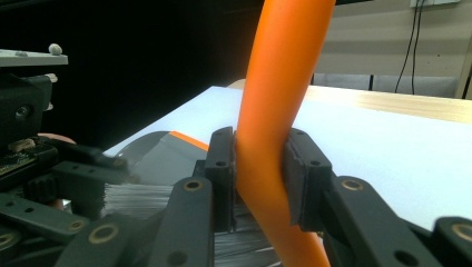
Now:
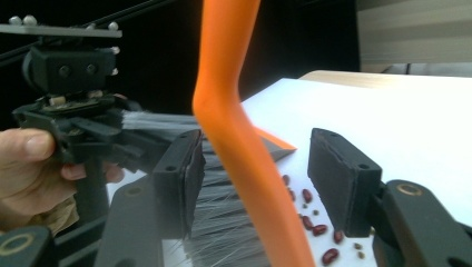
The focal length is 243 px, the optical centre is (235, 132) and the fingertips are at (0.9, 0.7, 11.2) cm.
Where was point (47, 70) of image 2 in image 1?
out of view
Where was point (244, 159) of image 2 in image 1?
[255, 193]
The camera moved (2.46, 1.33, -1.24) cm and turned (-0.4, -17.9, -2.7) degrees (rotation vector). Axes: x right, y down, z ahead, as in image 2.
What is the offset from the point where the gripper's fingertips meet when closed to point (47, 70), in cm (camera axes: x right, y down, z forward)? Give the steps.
Same point in image 1: out of view, so can't triangulate
Estimated depth ≈ 16.8 cm
Right of the camera ≈ -13.2 cm
Down from the camera ≈ -4.4 cm
Offset = (right, down, depth) - fingertips = (-13.2, -4.4, 16.8) - (0.9, 0.7, 11.2) = (-14.1, -5.1, 5.6) cm
Between the fingers? no
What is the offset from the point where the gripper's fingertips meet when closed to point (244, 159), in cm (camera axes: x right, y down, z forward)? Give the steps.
Same point in image 1: (255, 193)
Lens distortion: small
With the camera's turn undone = (255, 193) rotated by (0.4, 17.9, 2.7) degrees = (333, 199)
Parallax in x = 333 - 244 = 89 px
Pixels from centre = 333 - 235 = 98 px
Depth = (focal length * move right - pixels from centre * move ahead) / parallax = (243 * 2.46 - 98 * (-1.24)) / 89 = (597.78 - (-121.52)) / 89 = 719.3 / 89 = 8.1 cm
Right of the camera = (x - centre x) * depth / focal length = (244 - 235) * 8.1 / 243 = 0.3 cm
Down from the camera = (y - centre y) * depth / focal length = (159 - 132) * 8.1 / 243 = 0.9 cm
Offset = (right, down, depth) - fingertips = (0.3, 0.9, 8.1) - (0.9, 0.7, 11.2) = (-0.6, 0.2, -3.1) cm
Between the fingers? maybe
